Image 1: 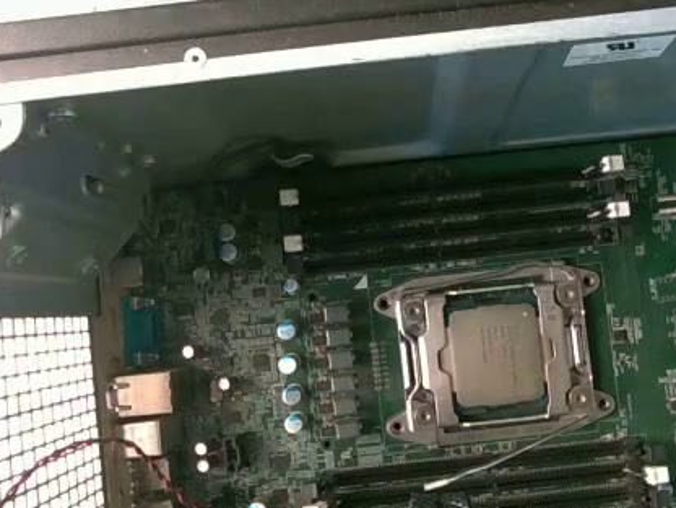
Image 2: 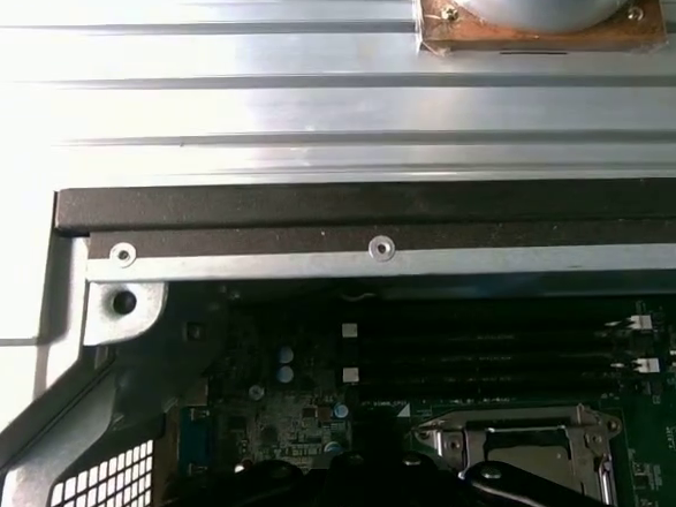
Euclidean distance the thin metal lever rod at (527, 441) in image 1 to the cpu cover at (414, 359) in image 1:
2.5 inches
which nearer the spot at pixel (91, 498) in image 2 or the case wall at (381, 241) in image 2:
The case wall at (381, 241) in image 2
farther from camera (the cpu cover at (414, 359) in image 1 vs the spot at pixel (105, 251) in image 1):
The cpu cover at (414, 359) in image 1
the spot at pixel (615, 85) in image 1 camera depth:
8.5 inches
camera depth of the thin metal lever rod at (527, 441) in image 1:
11.0 inches
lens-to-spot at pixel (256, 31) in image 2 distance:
11.6 inches
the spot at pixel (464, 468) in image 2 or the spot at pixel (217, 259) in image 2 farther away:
The spot at pixel (464, 468) in image 2
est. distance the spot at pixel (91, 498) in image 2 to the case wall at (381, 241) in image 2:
4.9 inches
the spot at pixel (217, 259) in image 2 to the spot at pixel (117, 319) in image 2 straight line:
0.9 inches
